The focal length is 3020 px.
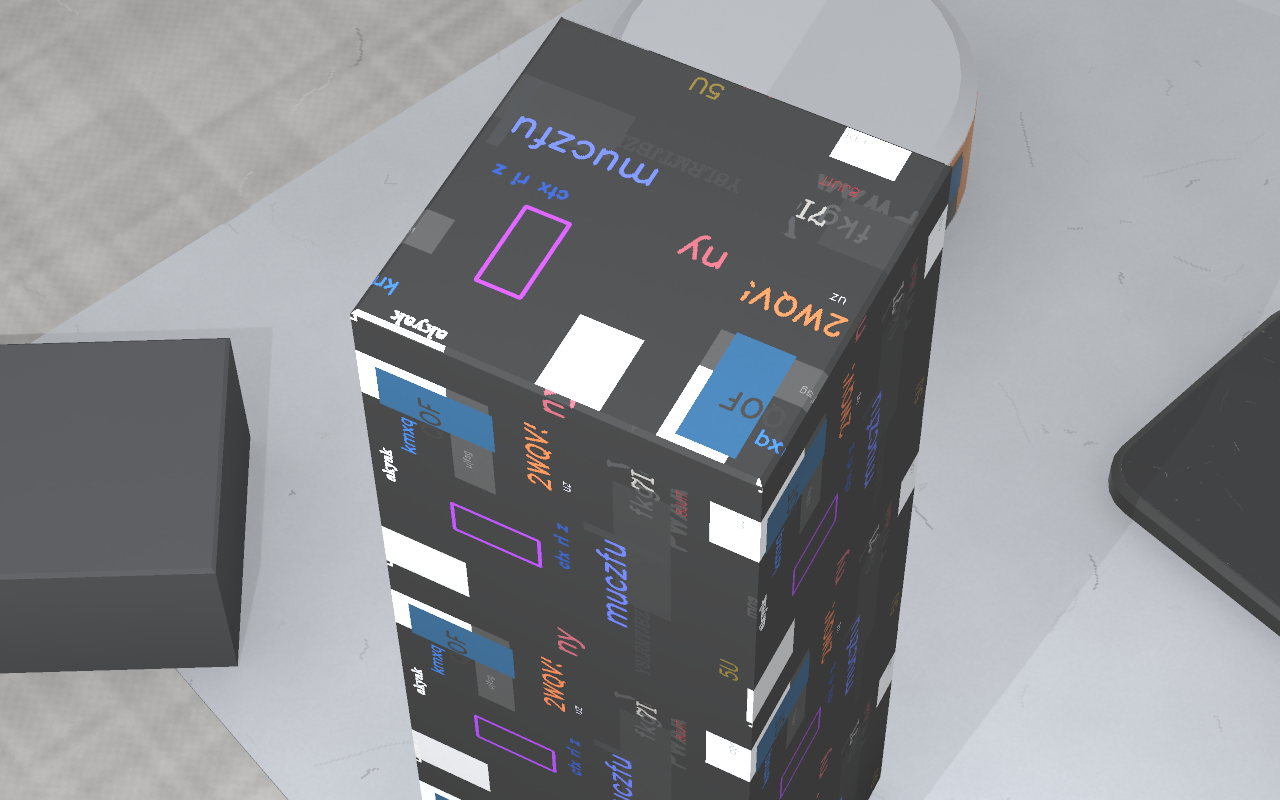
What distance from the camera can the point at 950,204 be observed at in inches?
26.78

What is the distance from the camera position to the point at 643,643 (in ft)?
1.55

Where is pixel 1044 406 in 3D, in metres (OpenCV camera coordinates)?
(0.089, 0.001, 0.664)

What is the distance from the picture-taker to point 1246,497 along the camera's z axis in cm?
64.0

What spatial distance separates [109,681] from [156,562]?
0.138 ft

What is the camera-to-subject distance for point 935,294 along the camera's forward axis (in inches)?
18.76

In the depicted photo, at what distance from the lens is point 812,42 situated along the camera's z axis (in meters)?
0.68

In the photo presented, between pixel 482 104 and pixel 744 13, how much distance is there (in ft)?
0.23

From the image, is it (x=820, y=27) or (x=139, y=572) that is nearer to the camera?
(x=139, y=572)

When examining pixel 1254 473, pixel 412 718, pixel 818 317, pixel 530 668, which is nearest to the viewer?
pixel 818 317

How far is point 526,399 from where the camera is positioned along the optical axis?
0.43m

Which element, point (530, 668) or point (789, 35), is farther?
point (789, 35)

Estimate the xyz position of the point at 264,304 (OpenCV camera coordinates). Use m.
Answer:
(-0.085, -0.022, 0.682)

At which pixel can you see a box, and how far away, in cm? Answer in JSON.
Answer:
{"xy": [652, 437], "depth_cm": 42.4}

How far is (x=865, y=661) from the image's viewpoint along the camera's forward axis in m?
0.55

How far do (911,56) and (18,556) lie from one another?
227mm

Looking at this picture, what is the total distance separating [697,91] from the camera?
460mm

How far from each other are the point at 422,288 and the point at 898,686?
217 mm
